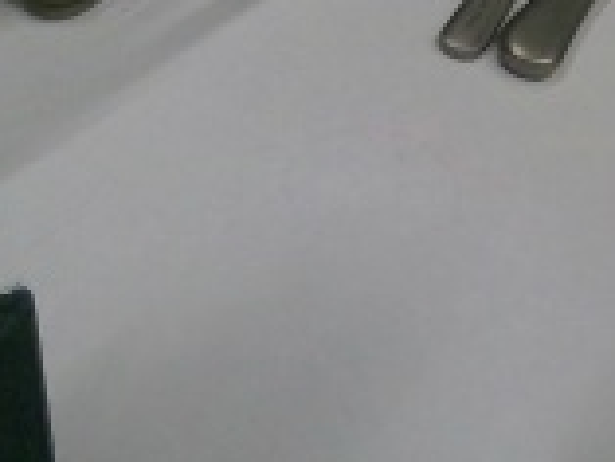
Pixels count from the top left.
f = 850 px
Operator: Verify: point (x=440, y=264) has smaller depth from the camera than point (x=397, y=25).
Robot: Yes.
Operator: Estimate depth: point (x=456, y=174). In mm, please. A rough figure will do.
Robot: 201 millimetres.
Operator: depth check: point (x=154, y=244) vs point (x=585, y=135), which is farther
Robot: Point (x=585, y=135).
Operator: Can you tell how far point (x=299, y=99) is from the camera? In mm, please. A rough figure will do.
Robot: 216 millimetres.
